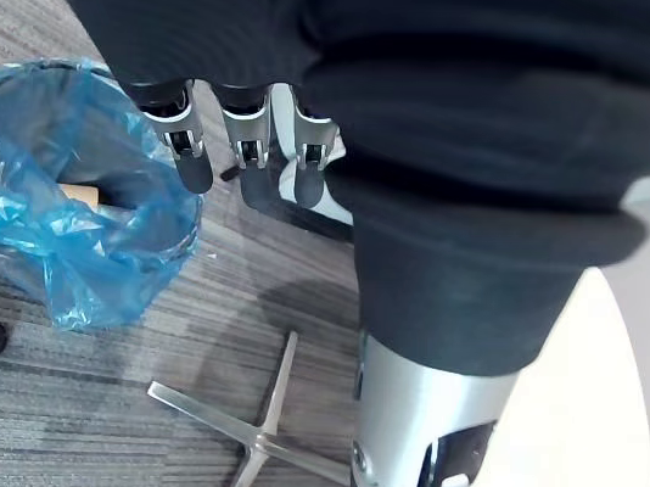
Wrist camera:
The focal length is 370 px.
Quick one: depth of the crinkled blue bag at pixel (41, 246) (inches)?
about 11.4 inches
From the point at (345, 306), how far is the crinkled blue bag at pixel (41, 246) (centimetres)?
about 69.3 centimetres
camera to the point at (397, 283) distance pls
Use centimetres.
about 7.7 centimetres
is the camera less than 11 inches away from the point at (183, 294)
no
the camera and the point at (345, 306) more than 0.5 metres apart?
yes
